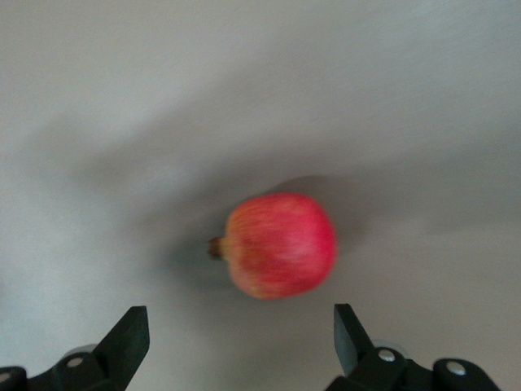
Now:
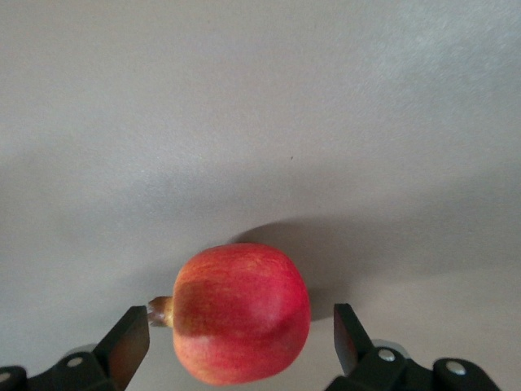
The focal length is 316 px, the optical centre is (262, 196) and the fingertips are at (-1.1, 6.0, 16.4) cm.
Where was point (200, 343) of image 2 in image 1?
[250, 266]
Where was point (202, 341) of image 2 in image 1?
[251, 264]
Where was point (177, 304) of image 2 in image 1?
[229, 239]
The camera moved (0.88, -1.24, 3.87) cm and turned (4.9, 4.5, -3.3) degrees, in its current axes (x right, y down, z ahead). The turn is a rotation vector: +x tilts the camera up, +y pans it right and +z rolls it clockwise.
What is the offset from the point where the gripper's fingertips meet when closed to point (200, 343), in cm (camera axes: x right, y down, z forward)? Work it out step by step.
Same point in image 1: (250, 266)
Lens distortion: small
Corrected for the turn = (250, 266) rotated by (-4.9, -4.5, 3.3) degrees = (220, 294)
Parallax in y = 294 - 343 = -49 px
Pixels from centre = 294 - 196 = 98 px
Depth = (focal length · move down - pixels from centre · move ahead) / parallax = (316 · (-1.24) - 98 · 3.87) / (-49) = (-391.84 - 379.26) / (-49) = -771.1 / (-49) = 15.7 cm
Right of the camera = (x - centre x) · depth / focal length = (200 - 262) · 15.7 / 316 = -3.1 cm
Down from the camera = (y - centre y) · depth / focal length = (343 - 196) · 15.7 / 316 = 7.3 cm
From the fingertips = (right, down, depth) - fingertips = (-3.1, 7.3, 15.7) - (-1.1, 6.0, 16.4) = (-2.0, 1.3, -0.7) cm
Is that point where the fingertips would close? maybe
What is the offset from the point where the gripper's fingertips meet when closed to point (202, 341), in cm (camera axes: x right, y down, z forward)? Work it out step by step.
Same point in image 1: (251, 264)
Lens distortion: small
Corrected for the turn = (251, 264) rotated by (-4.9, -4.5, 3.3) degrees = (221, 292)
Parallax in y = 292 - 341 = -49 px
Pixels from centre = 292 - 196 = 96 px
Depth = (focal length · move down - pixels from centre · move ahead) / parallax = (316 · (-1.24) - 96 · 3.87) / (-49) = (-391.84 - 371.52) / (-49) = -763.36 / (-49) = 15.6 cm
Right of the camera = (x - centre x) · depth / focal length = (202 - 262) · 15.6 / 316 = -3.0 cm
Down from the camera = (y - centre y) · depth / focal length = (341 - 196) · 15.6 / 316 = 7.2 cm
From the fingertips = (right, down, depth) - fingertips = (-3.0, 7.2, 15.6) - (-1.1, 6.0, 16.4) = (-1.9, 1.2, -0.8) cm
Is that point where the fingertips would close? maybe
